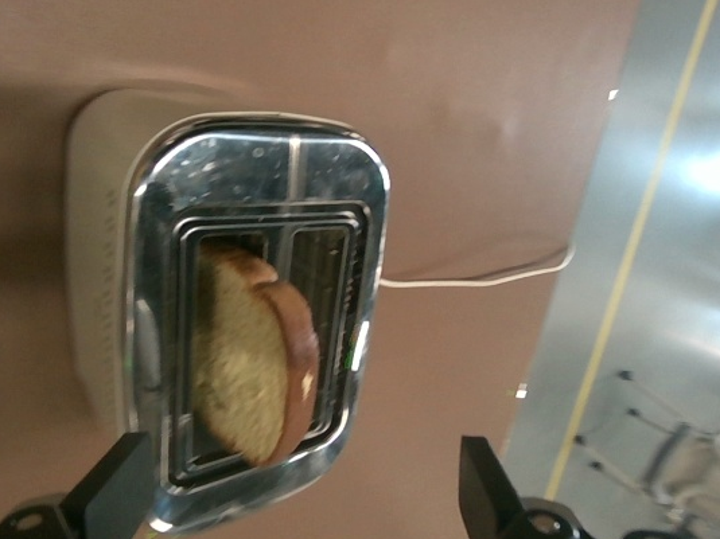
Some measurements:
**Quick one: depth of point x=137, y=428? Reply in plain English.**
The distance between the lens and point x=137, y=428 is 26.7 centimeters.

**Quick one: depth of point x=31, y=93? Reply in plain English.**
The distance between the lens and point x=31, y=93 is 33.1 centimeters.

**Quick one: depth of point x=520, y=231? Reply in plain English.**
The distance between the lens and point x=520, y=231 is 71.5 centimeters.

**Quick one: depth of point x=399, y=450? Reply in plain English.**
The distance between the lens and point x=399, y=450 is 72.7 centimeters.

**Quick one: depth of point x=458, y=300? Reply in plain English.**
The distance between the lens and point x=458, y=300 is 68.6 centimeters.

